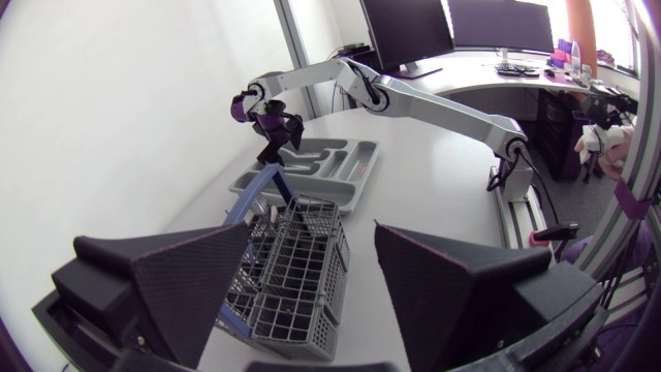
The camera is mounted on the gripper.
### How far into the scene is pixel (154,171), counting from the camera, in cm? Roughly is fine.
62

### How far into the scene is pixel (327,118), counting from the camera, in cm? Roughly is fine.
103

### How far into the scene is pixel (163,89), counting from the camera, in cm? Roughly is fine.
63

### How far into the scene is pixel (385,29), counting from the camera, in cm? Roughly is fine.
110

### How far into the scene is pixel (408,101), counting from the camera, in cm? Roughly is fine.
40

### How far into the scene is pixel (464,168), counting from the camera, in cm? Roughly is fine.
50

